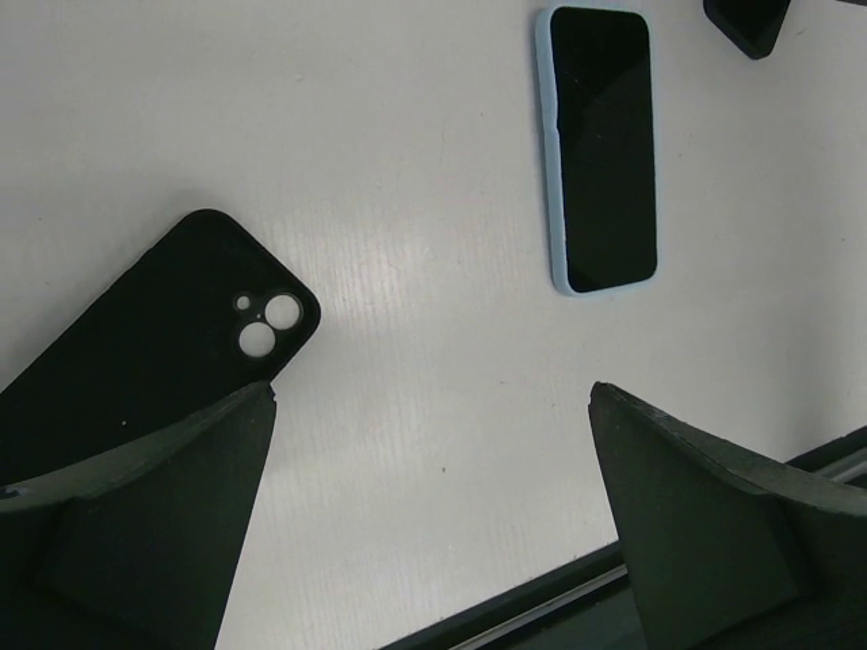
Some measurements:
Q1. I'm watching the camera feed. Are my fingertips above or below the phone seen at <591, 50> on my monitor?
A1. below

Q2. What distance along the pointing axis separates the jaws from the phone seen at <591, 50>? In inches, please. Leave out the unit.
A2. 9.2

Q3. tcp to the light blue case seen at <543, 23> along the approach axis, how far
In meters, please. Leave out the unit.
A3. 0.233

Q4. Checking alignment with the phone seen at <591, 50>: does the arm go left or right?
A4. right

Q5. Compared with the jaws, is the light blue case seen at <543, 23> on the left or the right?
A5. right

